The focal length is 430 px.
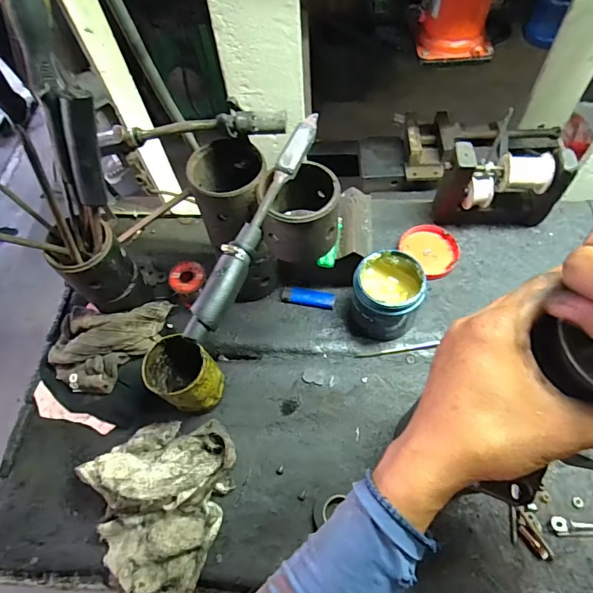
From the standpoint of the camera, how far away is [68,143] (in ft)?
1.344

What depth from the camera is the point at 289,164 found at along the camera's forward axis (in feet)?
1.468

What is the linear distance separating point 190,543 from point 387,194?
0.816 metres

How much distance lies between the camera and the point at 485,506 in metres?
0.509

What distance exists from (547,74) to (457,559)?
106.4 cm

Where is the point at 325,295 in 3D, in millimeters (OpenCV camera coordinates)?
(44, -1, 646)

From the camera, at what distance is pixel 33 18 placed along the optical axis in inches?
14.68

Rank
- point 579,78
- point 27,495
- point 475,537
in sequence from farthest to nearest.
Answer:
point 579,78 → point 27,495 → point 475,537

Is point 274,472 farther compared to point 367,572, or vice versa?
point 274,472

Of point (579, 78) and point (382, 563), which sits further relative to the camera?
point (579, 78)

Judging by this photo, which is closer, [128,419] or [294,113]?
[128,419]

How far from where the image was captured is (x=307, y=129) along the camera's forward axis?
0.468m

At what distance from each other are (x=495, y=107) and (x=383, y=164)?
131.1cm

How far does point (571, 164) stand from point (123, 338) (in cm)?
64.7

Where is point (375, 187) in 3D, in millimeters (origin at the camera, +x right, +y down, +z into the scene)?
(186, -257, 1012)

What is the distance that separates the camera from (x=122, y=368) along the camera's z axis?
0.608m

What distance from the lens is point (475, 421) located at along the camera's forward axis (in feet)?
0.773

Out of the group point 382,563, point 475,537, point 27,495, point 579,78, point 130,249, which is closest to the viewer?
point 382,563

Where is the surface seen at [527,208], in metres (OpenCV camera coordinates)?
(0.363, -0.137, 0.671)

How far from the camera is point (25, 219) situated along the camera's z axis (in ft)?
7.704

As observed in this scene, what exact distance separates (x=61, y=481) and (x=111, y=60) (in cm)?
52.4

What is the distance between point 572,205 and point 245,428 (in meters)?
0.639

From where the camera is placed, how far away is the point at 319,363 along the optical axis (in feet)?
1.987
